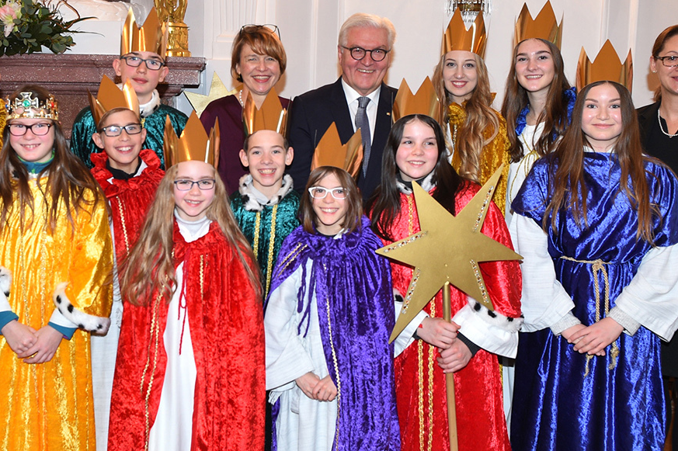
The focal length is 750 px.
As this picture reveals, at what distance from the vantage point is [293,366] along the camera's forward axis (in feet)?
7.81

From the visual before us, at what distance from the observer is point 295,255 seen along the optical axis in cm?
240

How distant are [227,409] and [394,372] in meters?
0.57

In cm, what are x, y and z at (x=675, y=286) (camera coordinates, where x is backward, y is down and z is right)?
(-260, 20, 108)

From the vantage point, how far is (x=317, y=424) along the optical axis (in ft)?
8.14

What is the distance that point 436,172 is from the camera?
8.22 ft

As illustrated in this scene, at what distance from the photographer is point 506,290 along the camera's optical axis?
8.27 ft

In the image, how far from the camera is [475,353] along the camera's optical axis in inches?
98.4

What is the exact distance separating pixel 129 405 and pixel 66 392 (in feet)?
0.73

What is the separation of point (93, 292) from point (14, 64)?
2.15 m

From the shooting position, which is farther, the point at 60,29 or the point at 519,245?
the point at 60,29

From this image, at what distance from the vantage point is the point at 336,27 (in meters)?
5.06

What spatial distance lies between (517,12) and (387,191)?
319cm

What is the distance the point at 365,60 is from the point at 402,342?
4.19 feet

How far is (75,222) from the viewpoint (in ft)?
7.71

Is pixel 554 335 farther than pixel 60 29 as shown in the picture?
No

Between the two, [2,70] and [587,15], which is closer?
[2,70]

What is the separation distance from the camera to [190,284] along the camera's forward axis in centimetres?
231

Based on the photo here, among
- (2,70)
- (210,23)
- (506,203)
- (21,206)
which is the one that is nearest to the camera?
(21,206)

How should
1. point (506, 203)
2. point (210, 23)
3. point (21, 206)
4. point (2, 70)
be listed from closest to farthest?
1. point (21, 206)
2. point (506, 203)
3. point (2, 70)
4. point (210, 23)

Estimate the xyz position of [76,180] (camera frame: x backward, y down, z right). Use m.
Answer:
(-2.38, -0.15, -0.87)

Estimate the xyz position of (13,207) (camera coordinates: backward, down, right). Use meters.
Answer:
(-2.31, -0.06, -1.05)

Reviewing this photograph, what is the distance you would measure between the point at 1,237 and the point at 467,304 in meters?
1.52
